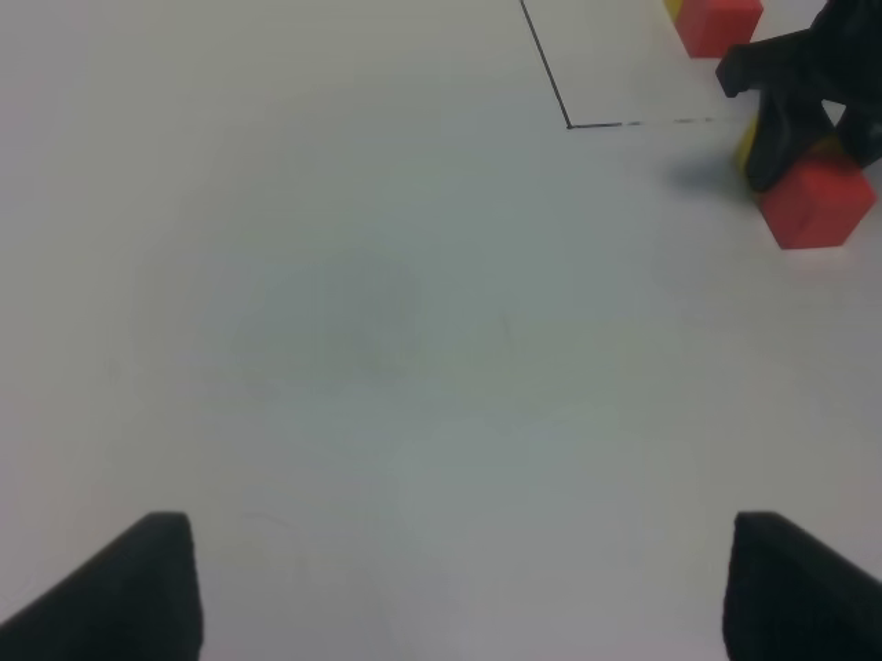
Q: Quick one: depth of the red cube at (815,201)? Give it in inches. Number only.
A: 18.1
Q: For alignment with the red cube at (815,201), would you move the gripper left or right?
A: right
